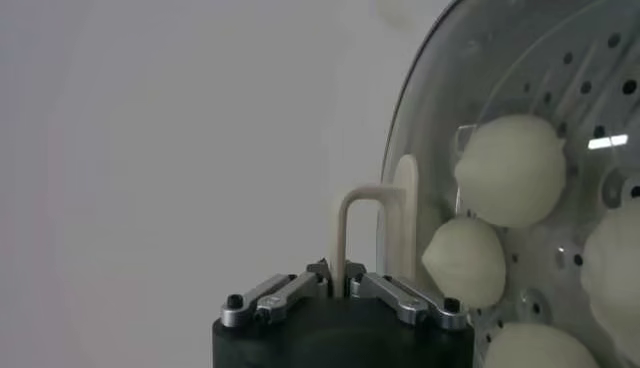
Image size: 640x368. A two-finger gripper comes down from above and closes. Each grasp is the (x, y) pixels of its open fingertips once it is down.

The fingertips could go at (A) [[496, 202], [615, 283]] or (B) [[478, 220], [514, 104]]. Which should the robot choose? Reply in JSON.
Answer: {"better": "B", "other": "finger_hits_object"}

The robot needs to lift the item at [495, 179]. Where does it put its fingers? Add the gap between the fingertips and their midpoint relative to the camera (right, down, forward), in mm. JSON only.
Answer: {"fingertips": [[490, 114], [514, 237]], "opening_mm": 88, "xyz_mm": [125, -8, 226]}

